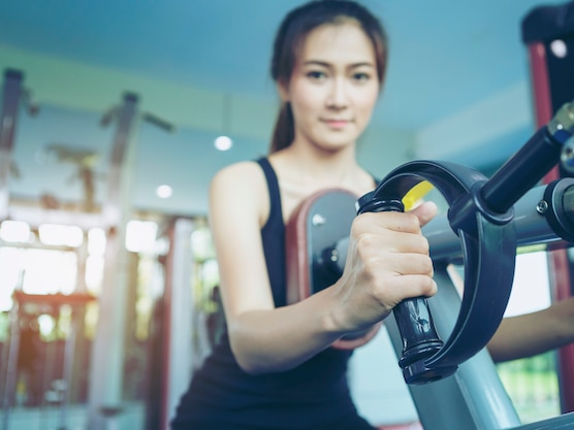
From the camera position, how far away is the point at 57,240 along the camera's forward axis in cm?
254

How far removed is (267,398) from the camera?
63 centimetres

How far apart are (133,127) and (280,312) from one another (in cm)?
249

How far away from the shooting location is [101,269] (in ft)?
7.58

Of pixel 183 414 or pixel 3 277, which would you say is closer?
pixel 183 414

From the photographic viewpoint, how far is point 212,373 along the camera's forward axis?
691mm

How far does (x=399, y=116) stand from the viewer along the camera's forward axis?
2803 millimetres

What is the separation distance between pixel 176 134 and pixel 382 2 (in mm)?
1270

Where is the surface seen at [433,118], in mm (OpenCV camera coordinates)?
(805, -534, 3053)

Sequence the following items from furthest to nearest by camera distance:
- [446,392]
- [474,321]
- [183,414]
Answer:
[183,414]
[446,392]
[474,321]

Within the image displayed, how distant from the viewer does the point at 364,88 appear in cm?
69

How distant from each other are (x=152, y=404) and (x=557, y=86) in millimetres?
2316

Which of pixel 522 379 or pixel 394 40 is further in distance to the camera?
pixel 522 379

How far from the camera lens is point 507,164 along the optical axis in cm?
24

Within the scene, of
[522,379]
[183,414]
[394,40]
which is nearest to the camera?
[183,414]

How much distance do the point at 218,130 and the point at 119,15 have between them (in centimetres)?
82

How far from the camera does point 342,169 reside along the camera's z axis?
74cm

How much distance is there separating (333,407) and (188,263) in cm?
199

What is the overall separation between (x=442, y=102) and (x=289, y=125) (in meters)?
2.30

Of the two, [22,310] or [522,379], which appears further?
[522,379]

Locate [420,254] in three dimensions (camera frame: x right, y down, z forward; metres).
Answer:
(0.07, 0.02, 0.31)

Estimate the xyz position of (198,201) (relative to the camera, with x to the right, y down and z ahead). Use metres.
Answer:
(-0.43, -0.06, 2.70)

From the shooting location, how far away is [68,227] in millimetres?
2353
